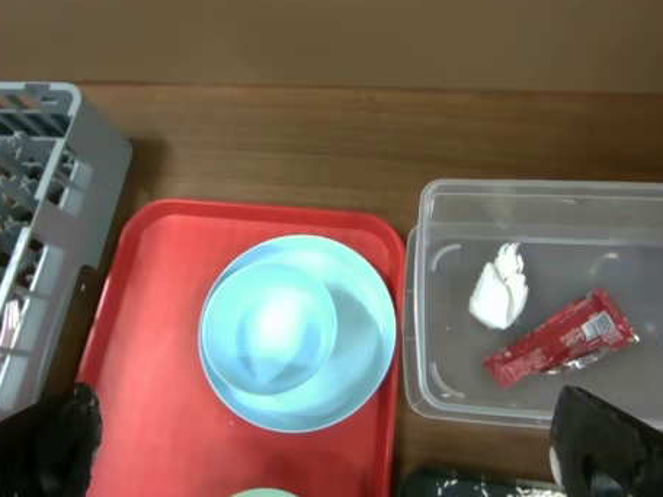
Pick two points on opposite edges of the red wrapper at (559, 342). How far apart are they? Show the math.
True size ≈ 13.2 cm
Edges: (493, 376), (621, 312)
Apparent size = √((621 - 493)² + (376 - 312)²) = 143 px
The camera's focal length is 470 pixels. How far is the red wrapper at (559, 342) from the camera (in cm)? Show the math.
Distance from the camera = focal length · true size / apparent size = 470 · 13.2 / 143 = 43.4 cm
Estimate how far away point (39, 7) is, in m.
0.511
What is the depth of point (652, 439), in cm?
7.0
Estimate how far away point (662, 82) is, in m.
0.513
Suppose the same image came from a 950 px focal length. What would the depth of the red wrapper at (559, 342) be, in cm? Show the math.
Distance from the camera = focal length · true size / apparent size = 950 · 13.2 / 143 = 87.7 cm
